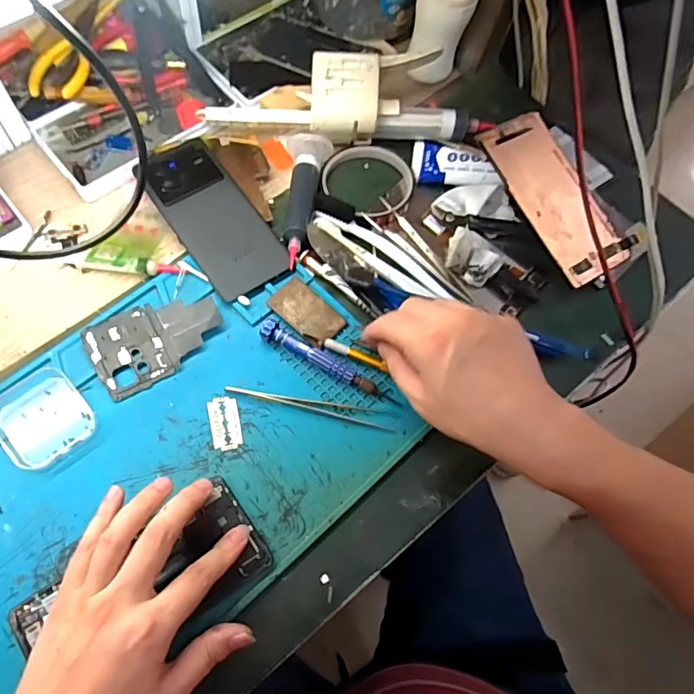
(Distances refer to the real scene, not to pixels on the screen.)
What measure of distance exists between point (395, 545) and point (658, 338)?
6.063ft

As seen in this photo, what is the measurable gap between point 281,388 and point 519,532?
0.949m

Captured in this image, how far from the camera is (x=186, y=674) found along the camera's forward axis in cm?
25.7

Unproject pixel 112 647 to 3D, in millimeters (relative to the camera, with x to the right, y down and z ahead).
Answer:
(-129, 166, 239)

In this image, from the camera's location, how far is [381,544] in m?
0.344

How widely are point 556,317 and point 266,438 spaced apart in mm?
278

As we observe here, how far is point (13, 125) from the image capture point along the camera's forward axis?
0.445 m

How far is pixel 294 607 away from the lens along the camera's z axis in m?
0.317

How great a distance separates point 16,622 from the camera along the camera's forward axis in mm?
280

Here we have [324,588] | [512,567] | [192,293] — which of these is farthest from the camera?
[512,567]

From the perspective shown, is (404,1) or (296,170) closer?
(296,170)

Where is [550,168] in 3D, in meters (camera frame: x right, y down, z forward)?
(0.177, -0.153, 0.487)

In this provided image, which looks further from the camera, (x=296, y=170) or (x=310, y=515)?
(x=296, y=170)

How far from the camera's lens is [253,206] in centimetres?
45.1

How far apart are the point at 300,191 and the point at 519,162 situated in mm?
198

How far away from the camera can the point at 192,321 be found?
0.393 meters

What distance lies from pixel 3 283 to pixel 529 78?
0.549 meters

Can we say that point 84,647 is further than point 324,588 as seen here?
No

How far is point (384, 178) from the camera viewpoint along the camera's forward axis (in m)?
0.497

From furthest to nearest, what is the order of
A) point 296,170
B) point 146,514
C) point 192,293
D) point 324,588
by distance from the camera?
point 296,170 > point 192,293 > point 324,588 > point 146,514

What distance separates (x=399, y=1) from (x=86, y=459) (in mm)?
512

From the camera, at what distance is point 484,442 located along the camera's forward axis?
309mm

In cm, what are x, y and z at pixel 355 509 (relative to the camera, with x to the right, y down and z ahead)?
(0.5, 12.2, 35.3)
